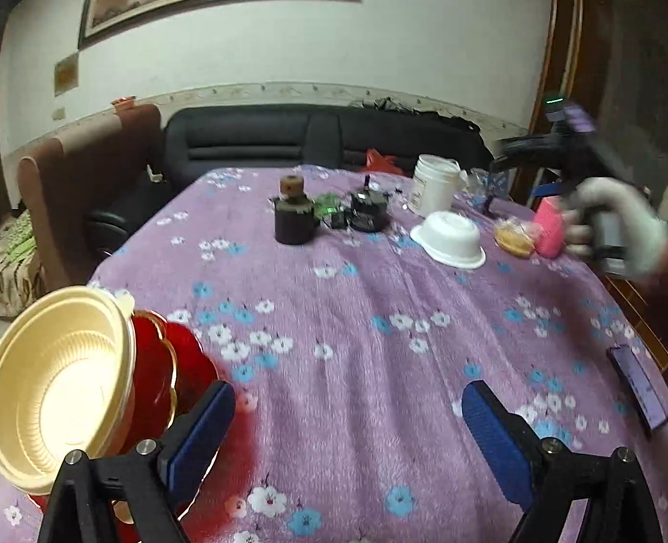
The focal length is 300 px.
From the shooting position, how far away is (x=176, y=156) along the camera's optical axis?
4.317 feet

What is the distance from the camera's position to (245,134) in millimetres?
1327

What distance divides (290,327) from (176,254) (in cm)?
20.7

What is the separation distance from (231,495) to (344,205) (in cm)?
43.4

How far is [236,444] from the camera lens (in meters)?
0.18

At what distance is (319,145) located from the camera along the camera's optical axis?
1.35 meters

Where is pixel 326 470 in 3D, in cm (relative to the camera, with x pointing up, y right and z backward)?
(-14.1, -0.7, -17.7)

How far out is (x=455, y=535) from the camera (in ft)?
0.43

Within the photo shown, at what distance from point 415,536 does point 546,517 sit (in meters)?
0.16

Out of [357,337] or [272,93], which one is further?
[272,93]

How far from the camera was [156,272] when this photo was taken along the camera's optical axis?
1.086 ft

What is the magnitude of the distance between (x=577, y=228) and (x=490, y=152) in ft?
5.06

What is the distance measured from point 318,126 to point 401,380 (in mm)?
1361

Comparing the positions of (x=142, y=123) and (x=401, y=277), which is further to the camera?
(x=142, y=123)

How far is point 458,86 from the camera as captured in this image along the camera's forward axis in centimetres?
138.3

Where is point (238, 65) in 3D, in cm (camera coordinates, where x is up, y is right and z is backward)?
(117.4, -54.8, -131.9)

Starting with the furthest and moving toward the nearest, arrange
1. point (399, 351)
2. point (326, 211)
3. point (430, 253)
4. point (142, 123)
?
point (142, 123) → point (326, 211) → point (430, 253) → point (399, 351)

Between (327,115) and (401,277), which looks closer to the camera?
(401,277)

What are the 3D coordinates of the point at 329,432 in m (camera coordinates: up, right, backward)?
(-0.122, -0.005, -0.202)

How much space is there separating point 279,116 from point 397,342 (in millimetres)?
1385

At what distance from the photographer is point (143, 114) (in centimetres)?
122.8

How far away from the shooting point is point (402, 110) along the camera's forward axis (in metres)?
1.43

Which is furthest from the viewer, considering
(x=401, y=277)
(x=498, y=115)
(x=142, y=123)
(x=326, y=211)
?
(x=498, y=115)
